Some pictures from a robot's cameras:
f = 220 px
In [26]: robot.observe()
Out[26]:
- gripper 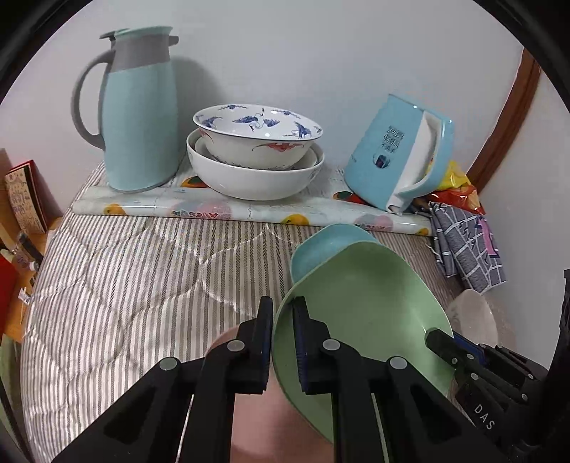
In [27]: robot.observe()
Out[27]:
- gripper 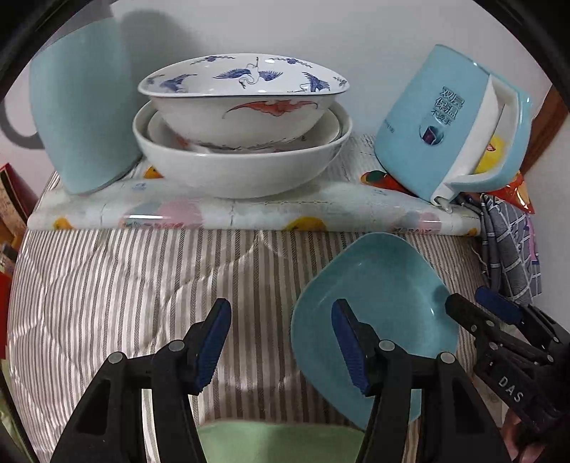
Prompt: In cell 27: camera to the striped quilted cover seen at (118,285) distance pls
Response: 14 cm

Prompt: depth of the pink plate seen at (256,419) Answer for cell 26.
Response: 14 cm

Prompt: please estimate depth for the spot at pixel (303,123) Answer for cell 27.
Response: 13 cm

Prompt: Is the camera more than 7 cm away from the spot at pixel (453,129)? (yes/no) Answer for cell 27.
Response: Yes

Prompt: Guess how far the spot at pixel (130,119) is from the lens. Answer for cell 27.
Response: 16 cm

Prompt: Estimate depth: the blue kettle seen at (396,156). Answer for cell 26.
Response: 29 cm

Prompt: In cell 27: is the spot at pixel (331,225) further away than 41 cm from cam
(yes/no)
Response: No

